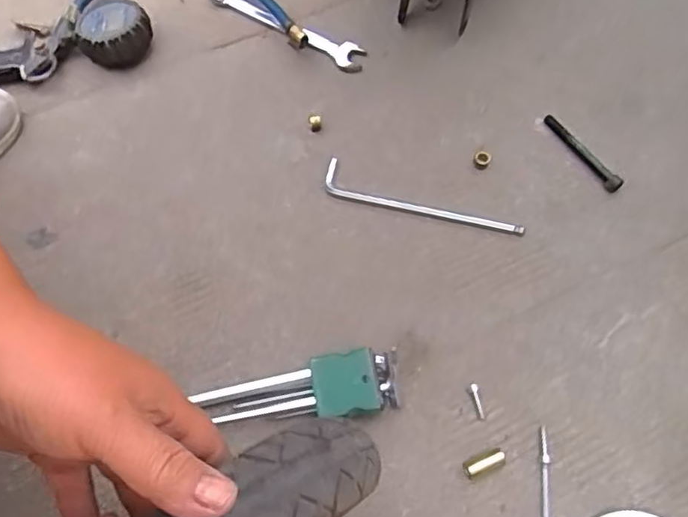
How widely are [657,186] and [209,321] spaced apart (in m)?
0.441

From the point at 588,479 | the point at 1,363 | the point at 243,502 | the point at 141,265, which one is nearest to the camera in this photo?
the point at 1,363

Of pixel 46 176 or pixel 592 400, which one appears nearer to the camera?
pixel 592 400

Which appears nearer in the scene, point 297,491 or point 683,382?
point 297,491

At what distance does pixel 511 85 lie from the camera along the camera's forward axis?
61.0cm

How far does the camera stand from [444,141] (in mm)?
583

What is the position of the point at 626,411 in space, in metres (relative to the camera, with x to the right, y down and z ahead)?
(0.227, 0.123, 0.474)

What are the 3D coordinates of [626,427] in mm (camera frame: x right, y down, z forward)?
(223, 134, 468)

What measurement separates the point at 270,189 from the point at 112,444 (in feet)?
1.189

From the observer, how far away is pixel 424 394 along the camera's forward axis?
478 millimetres

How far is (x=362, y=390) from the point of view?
0.454 metres

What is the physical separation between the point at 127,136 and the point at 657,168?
0.520m

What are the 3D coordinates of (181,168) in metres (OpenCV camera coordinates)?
(-0.154, -0.085, 0.565)

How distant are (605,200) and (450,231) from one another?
15.4 cm

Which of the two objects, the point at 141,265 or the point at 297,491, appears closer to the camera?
the point at 297,491

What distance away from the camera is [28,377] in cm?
22.2

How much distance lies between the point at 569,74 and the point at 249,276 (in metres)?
0.397

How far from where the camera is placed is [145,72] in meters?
0.623

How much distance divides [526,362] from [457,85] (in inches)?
11.36

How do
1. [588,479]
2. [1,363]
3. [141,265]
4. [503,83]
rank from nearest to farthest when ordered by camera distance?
[1,363] → [588,479] → [141,265] → [503,83]

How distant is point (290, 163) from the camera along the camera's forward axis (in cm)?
57.3

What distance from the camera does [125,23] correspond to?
0.598 metres

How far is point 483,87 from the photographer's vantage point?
0.602 meters
